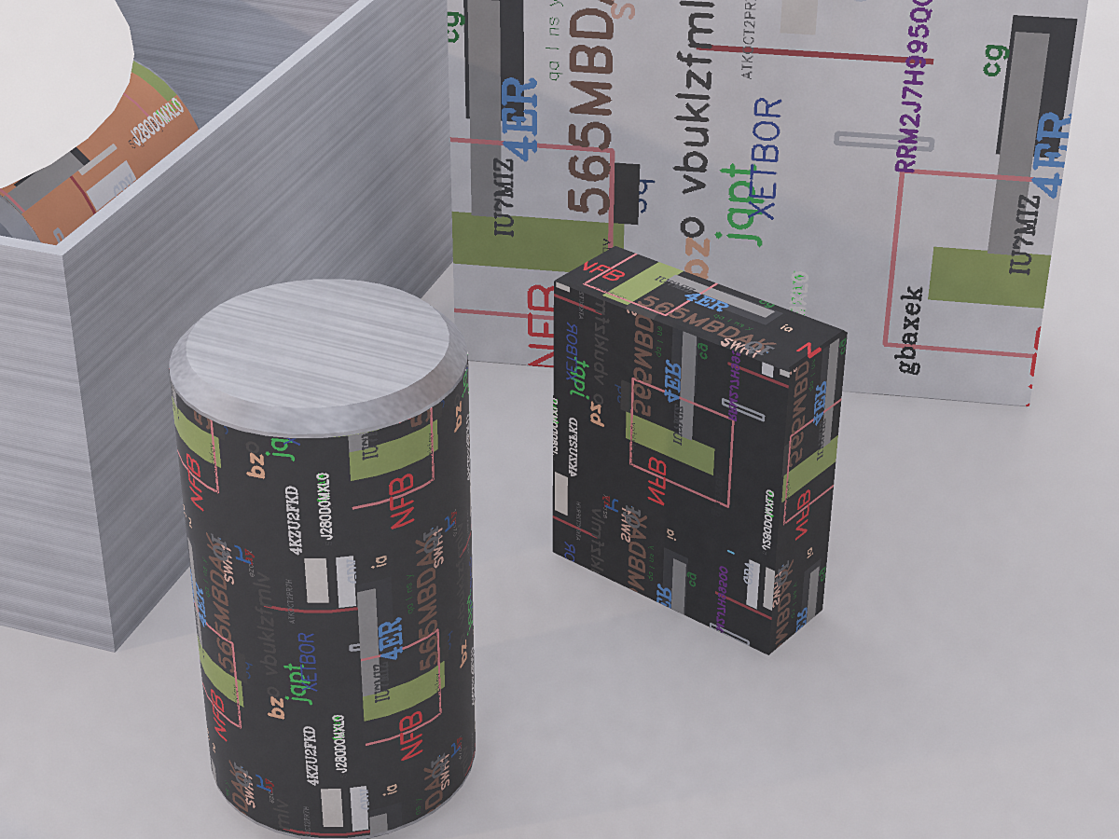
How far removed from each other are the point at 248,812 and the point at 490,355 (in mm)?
232

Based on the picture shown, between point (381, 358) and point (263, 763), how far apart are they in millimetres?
104

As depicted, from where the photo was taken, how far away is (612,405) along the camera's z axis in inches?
22.12

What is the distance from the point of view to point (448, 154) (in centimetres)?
73.5

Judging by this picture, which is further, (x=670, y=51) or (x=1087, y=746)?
(x=670, y=51)

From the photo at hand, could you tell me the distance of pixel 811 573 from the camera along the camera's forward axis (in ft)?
1.858

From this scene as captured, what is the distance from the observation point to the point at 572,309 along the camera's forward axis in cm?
55.7

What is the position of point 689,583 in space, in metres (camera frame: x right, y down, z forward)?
(0.036, 0.045, 0.571)

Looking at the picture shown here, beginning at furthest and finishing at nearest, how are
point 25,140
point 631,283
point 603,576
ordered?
point 25,140 → point 603,576 → point 631,283

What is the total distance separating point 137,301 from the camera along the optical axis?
1.771ft

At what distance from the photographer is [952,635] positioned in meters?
0.572

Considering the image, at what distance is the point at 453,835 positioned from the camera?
504 mm

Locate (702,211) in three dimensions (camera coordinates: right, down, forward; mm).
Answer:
(45, -65, 655)

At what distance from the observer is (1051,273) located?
29.69 inches

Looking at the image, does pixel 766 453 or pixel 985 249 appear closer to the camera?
pixel 766 453

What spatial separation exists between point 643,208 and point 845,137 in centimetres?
6.7
